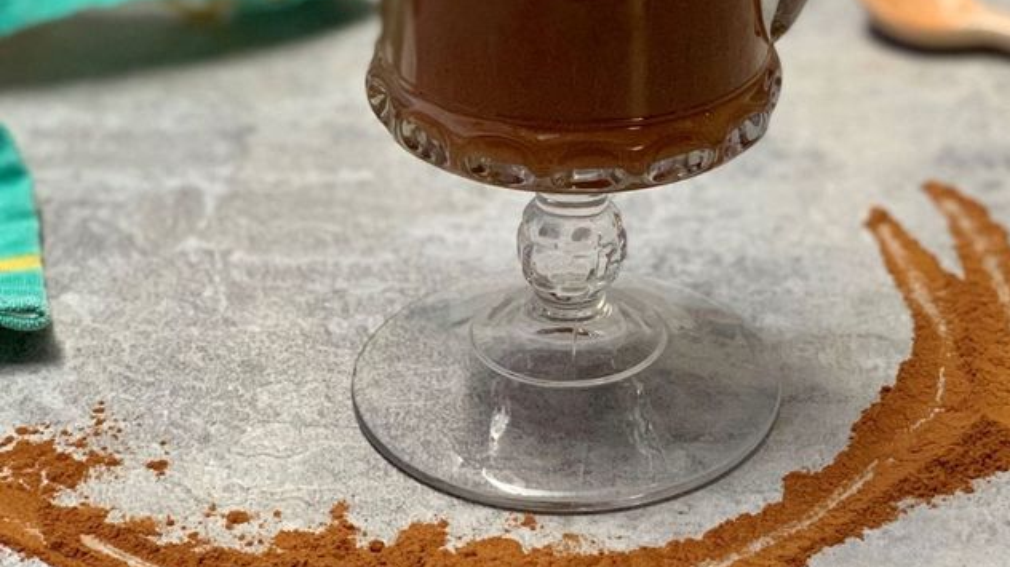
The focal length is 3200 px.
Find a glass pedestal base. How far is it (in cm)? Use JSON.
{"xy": [568, 396], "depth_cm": 62.2}
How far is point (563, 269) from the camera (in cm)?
62.8
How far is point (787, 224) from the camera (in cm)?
69.3
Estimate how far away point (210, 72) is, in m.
0.758
